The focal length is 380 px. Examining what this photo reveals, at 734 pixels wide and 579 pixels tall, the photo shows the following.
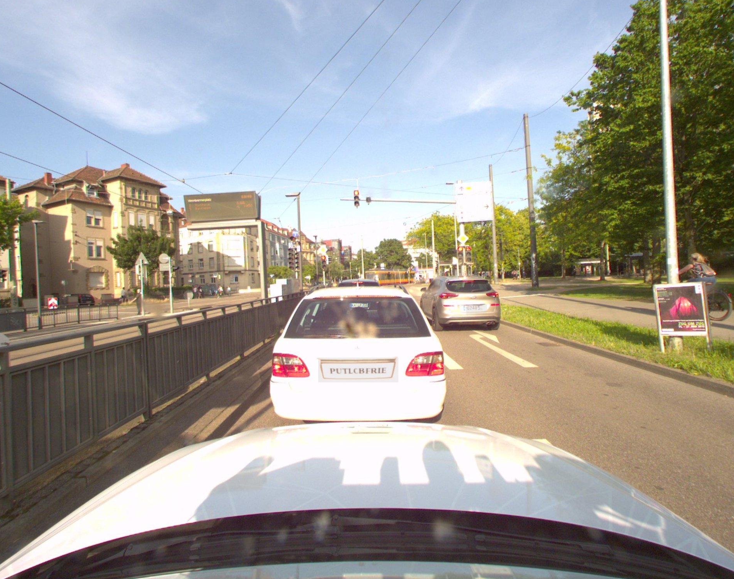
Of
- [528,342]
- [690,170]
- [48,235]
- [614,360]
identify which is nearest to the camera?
[614,360]

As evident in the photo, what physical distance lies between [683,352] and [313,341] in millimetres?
6624

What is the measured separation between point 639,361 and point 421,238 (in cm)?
6299

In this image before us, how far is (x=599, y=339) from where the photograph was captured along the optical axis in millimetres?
8212

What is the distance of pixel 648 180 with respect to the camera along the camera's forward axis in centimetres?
1457

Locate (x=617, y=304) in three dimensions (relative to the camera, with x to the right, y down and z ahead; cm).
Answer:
(913, 54, 1399)

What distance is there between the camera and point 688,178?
45.3ft

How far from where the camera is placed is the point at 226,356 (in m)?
5.82

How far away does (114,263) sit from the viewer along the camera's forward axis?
40.9 metres

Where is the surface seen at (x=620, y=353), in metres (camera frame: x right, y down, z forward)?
(4.60, 1.14, 6.98)

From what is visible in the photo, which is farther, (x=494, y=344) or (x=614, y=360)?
(x=494, y=344)

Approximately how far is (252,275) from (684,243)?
73113 mm

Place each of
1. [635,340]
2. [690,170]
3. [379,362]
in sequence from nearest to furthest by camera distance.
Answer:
[379,362] < [635,340] < [690,170]

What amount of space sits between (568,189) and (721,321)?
53.3 ft

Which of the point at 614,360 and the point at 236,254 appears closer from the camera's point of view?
the point at 614,360

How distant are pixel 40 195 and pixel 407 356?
58492 mm

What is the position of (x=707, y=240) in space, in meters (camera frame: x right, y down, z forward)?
(13.48, -1.92, 15.19)

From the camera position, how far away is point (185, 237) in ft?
257

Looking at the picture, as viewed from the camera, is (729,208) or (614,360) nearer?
(614,360)

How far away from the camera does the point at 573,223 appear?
21.7 meters

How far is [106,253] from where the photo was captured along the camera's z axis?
46.5 meters

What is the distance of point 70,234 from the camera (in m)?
42.8

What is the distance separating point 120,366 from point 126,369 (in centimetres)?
11
